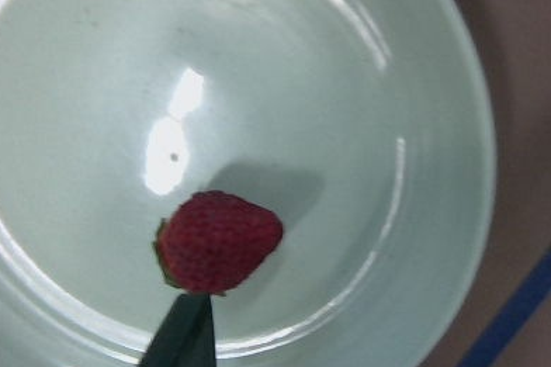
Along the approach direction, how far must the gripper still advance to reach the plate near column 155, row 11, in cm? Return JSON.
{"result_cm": 4.2}

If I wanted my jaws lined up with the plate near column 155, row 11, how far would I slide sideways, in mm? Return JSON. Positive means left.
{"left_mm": 71}

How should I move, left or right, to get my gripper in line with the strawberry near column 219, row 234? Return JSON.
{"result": "left"}

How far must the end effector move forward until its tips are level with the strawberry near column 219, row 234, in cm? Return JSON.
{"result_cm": 2.9}

